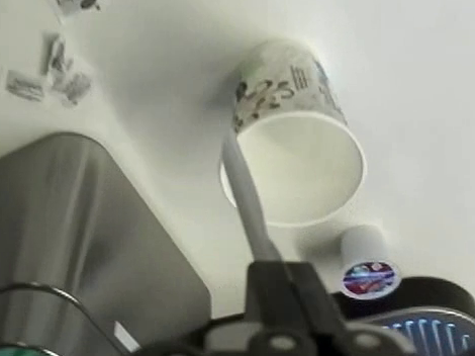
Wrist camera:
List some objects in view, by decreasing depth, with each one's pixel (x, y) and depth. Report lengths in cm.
1. paper cup: [369, 273]; 60.1 cm
2. small sugar packet: [26, 87]; 56.0 cm
3. paper cup: [303, 159]; 51.7 cm

